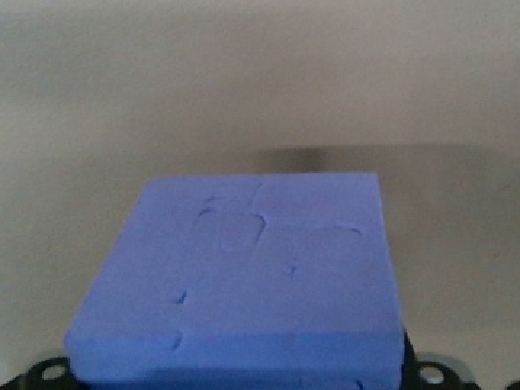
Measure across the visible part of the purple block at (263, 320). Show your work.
Real span ≈ 6.0 cm
Opposite edges: (71, 325), (399, 317)
Span in pixels = √((399 − 71)² + (325 − 317)²) = 328 px
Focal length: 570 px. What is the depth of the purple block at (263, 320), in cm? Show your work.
Depth = focal length × real span ÷ span in pixels = 570 × 6.0 ÷ 328 = 10.4 cm
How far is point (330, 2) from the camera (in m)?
0.17
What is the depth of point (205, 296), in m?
0.11
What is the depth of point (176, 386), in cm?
10.2
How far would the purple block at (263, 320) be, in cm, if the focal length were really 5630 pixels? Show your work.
Depth = focal length × real span ÷ span in pixels = 5630 × 6.0 ÷ 328 = 103.0 cm
